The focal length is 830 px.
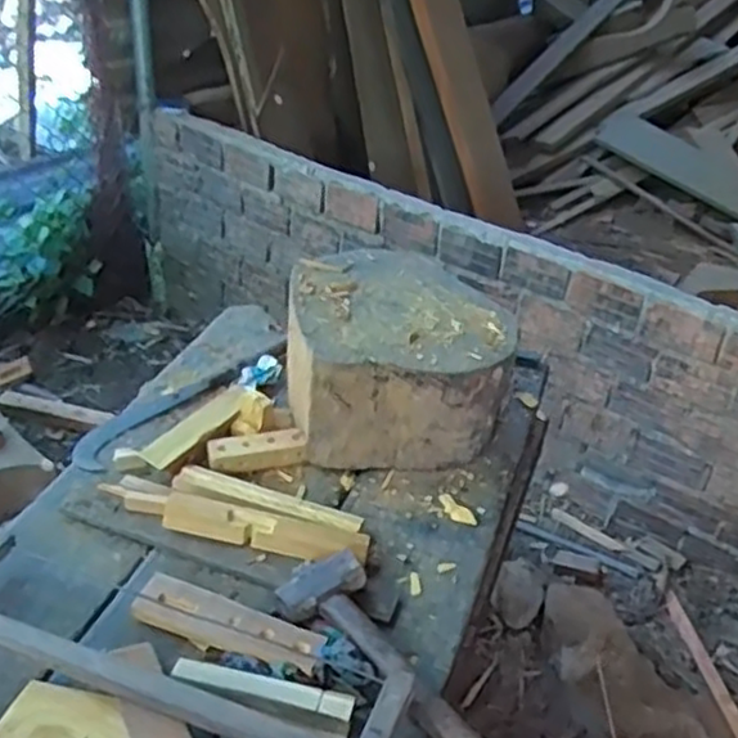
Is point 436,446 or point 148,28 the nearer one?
point 436,446

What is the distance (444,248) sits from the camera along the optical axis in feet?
7.111

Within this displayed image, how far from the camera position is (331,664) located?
101.7cm

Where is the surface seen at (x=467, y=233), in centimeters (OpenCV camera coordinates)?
(25.1, -34.6, 211.7)

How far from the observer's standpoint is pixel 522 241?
2.017 metres

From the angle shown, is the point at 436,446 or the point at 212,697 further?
the point at 436,446

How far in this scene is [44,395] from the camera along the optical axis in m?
2.545

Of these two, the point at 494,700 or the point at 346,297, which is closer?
the point at 346,297

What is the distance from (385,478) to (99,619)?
478 mm

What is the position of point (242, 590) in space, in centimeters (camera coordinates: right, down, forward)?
(-17.5, 30.8, 116.5)

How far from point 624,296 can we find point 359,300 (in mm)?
775

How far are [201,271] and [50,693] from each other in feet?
6.537

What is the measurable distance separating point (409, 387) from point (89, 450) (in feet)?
1.795

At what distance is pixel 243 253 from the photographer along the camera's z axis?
2.659m

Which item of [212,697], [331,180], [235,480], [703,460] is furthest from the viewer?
[331,180]

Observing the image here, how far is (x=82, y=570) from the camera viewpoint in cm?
116.1

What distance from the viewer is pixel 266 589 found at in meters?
1.169

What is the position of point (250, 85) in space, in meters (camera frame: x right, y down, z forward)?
(-0.390, -0.932, 2.747)

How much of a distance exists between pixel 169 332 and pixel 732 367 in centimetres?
180.2

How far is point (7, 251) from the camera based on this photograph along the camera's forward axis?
8.527 feet

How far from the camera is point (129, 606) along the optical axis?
3.695 ft

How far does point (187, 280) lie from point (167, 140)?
489 mm

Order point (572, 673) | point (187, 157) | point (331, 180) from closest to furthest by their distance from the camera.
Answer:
point (572, 673) → point (331, 180) → point (187, 157)
